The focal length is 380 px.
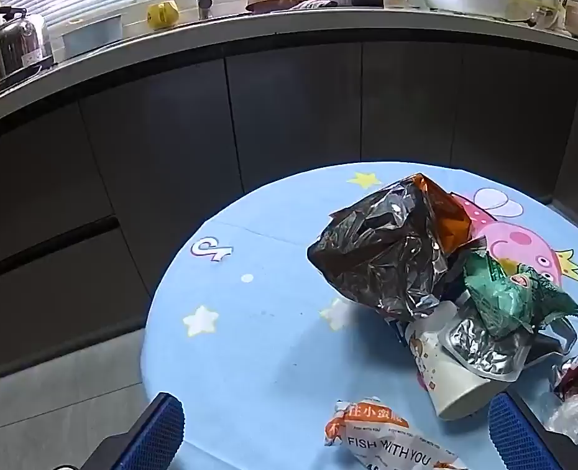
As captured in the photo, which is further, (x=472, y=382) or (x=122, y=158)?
(x=122, y=158)

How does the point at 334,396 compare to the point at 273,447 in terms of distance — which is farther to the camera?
the point at 334,396

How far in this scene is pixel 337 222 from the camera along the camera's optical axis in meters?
0.257

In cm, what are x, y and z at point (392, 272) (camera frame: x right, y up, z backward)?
(7.1, -2.5, -25.4)

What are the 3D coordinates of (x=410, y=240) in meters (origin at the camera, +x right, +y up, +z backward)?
(0.080, -0.002, -0.244)

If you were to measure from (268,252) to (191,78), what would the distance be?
562 mm

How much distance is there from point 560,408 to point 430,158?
1.029 m

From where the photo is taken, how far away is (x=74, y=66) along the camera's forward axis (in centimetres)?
68.3

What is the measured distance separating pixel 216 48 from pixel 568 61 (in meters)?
1.261

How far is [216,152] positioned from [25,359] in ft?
3.019

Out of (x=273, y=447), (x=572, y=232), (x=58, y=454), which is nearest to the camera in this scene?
(x=273, y=447)

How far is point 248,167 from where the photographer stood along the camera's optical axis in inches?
38.09

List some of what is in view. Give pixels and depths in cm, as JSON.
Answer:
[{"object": "tipped paper cup", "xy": [455, 385], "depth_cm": 22.8}, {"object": "blue cartoon cloth", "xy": [250, 360], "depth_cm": 31.8}, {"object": "green wrapper", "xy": [511, 292], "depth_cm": 22.2}]

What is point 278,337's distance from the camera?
1.105ft

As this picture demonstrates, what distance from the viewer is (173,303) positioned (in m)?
0.388

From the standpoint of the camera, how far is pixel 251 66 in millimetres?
829

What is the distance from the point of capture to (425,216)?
23.9cm

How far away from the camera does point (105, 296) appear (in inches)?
40.05
